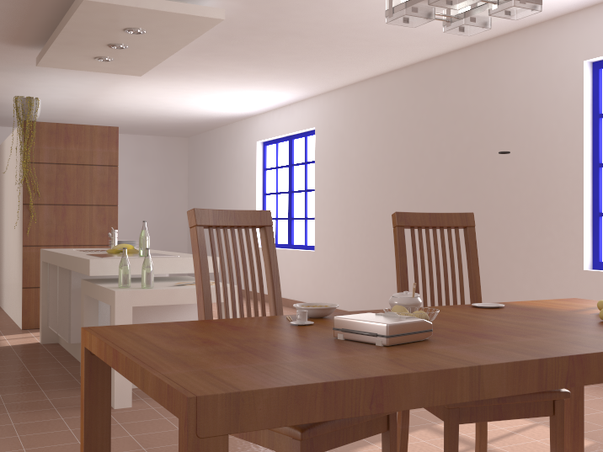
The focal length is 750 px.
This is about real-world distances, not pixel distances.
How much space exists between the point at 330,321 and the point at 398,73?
5.32 meters

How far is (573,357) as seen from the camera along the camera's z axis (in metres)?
1.56

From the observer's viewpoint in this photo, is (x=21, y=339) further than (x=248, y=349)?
Yes

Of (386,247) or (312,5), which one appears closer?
(312,5)

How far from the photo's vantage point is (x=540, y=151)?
5414mm

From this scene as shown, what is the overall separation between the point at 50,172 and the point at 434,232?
17.7 feet

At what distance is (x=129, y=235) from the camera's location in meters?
12.4

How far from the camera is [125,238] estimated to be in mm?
12359

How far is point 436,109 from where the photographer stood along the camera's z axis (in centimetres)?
654

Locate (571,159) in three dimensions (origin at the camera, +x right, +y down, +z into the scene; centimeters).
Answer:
(188, -46, 515)

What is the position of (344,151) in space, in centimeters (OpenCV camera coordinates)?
(47, -80, 799)

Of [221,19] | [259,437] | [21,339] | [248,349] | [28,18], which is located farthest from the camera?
[21,339]

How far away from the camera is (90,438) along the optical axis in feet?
6.42

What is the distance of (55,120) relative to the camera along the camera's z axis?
10821mm

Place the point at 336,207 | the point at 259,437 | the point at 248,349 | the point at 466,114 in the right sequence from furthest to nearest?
the point at 336,207 → the point at 466,114 → the point at 259,437 → the point at 248,349

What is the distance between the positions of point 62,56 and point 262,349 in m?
5.06

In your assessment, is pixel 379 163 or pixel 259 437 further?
pixel 379 163

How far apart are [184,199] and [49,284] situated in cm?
658

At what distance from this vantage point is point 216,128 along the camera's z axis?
11.5 metres

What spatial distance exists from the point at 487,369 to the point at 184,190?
11.6m

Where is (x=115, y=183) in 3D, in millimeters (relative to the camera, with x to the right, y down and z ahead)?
(-1874, -435, 7600)

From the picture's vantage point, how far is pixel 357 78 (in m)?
7.54

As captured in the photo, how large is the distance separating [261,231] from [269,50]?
409 cm
